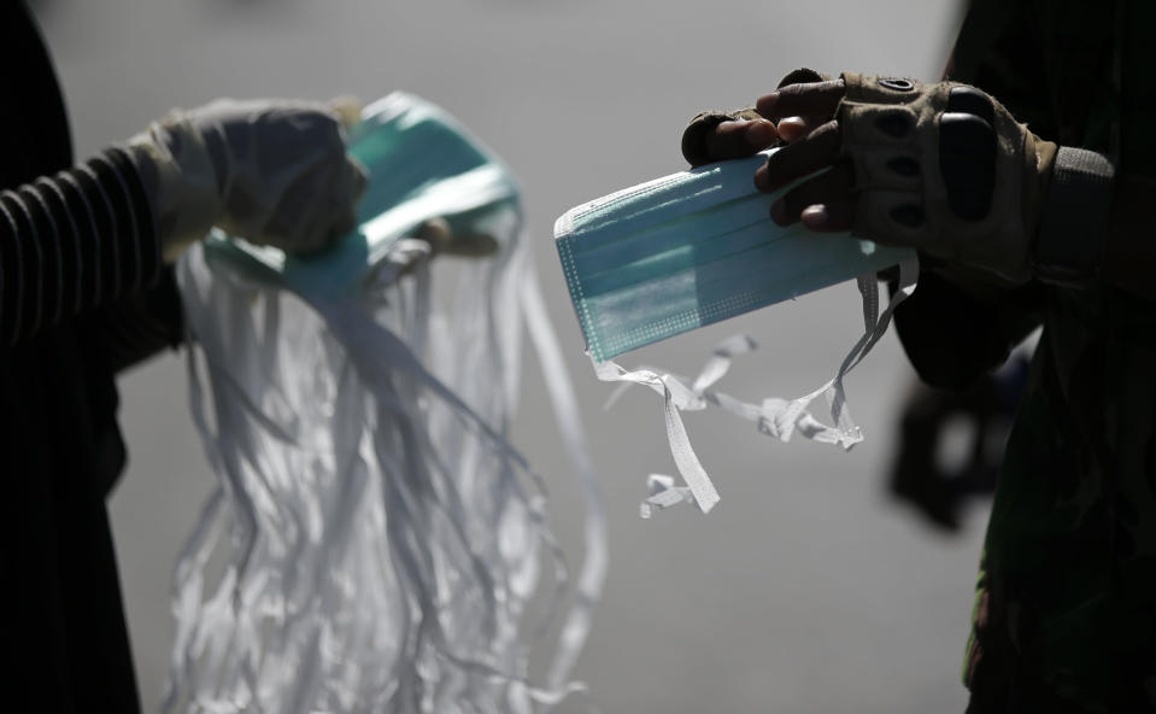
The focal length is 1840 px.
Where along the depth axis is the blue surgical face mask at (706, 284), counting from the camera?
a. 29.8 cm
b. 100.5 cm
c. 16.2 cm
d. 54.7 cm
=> b. 100.5 cm
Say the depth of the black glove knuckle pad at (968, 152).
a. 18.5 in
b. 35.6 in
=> b. 35.6 in
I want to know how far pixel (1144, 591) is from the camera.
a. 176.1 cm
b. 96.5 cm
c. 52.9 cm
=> b. 96.5 cm
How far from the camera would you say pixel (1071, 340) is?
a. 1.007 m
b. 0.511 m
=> a. 1.007 m
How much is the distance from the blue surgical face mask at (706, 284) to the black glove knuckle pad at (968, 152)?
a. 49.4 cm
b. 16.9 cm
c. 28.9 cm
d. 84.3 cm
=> b. 16.9 cm
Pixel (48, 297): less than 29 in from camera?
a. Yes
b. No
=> b. No
